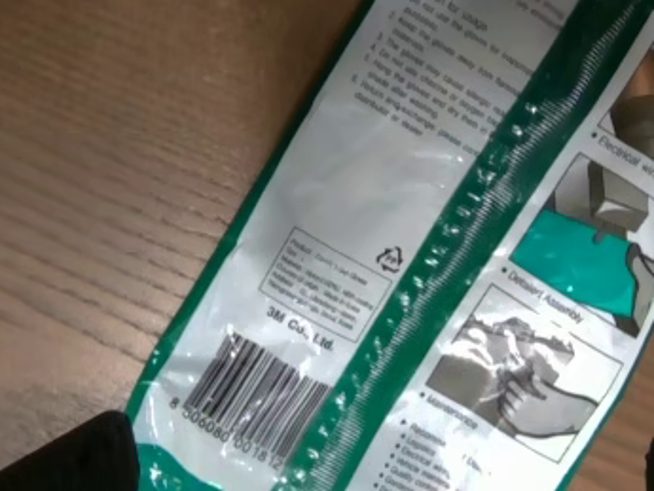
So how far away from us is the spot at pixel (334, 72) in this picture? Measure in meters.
approx. 0.181 meters
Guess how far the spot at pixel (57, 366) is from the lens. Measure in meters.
approx. 0.208 meters
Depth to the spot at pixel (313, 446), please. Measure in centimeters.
approx. 19.7 centimeters
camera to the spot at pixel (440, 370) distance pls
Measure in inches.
approx. 7.5 inches
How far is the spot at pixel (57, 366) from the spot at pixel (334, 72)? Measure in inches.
approx. 5.1 inches
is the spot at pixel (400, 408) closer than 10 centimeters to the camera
no
